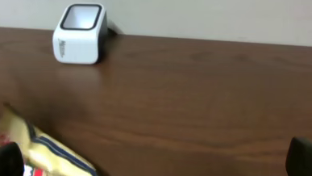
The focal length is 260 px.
Checking: how far is the bag at pixel (43, 161) from my camera right now (cm)? Digits only.
Answer: 24.0
Which is the closer of the two, the surface at (89, 103) or the scanner at pixel (80, 33)?
Answer: surface at (89, 103)
Please compare the surface at (204, 63) and the surface at (136, 16) and say which is nearer to the camera.
Answer: surface at (204, 63)
Find the distance between the surface at (309, 107) and the camera. Answer in cm. Digits only.
Answer: 38.1
For the surface at (54, 63) and the surface at (304, 126), how much farther from the camera is the first (cm)? Digits only.
Answer: 14.6
Is the surface at (244, 23) less than 20cm away from where the picture was taken?
Answer: no
